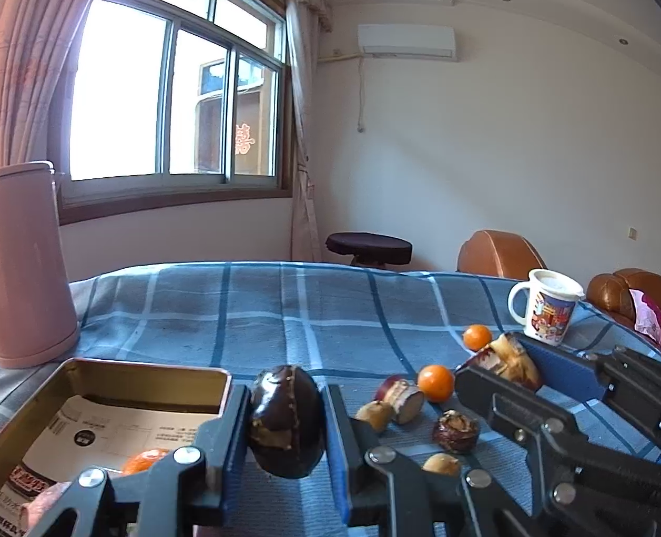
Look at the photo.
As far as I can tell, the spot at pixel (343, 80) is 2.38 m from the camera.
Measured from the camera, the spot at pixel (265, 216) is 2.13 m away.
The image puts the spot at pixel (388, 492) at a depth of 0.06 m.
Looking at the spot at pixel (190, 407) and the spot at pixel (485, 113), the one further back is the spot at pixel (485, 113).
A straight line from the spot at pixel (448, 120) to the spot at pixel (485, 113) would be 0.32 m long.
Measured from the camera, the spot at pixel (359, 57) is 2.28 m away.
The spot at pixel (448, 120) sits 2.21 m from the camera.
